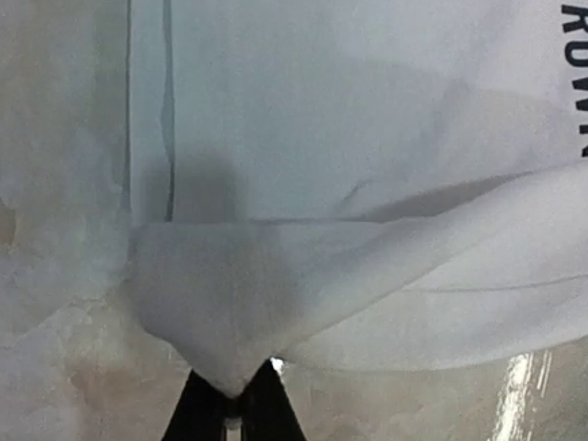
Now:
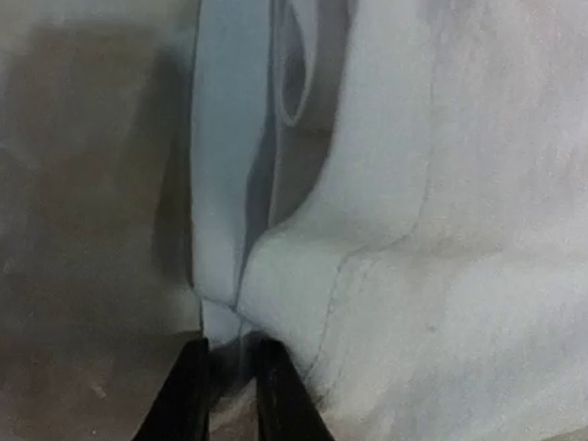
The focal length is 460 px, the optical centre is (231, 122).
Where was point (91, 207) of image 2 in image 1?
[20, 404]
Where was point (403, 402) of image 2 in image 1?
out of view
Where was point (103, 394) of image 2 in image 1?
out of view
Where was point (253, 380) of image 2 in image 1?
on the gripper
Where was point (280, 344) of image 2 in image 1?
on the gripper
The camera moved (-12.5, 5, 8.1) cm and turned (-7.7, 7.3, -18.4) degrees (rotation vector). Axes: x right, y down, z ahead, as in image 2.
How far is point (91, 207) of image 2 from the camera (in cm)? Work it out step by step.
In image 1: (20, 404)
Lens distortion: too large to triangulate
Depth ≈ 8.9 cm
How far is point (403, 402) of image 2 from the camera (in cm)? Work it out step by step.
In image 1: out of view, so can't triangulate
Depth ≈ 9.4 cm
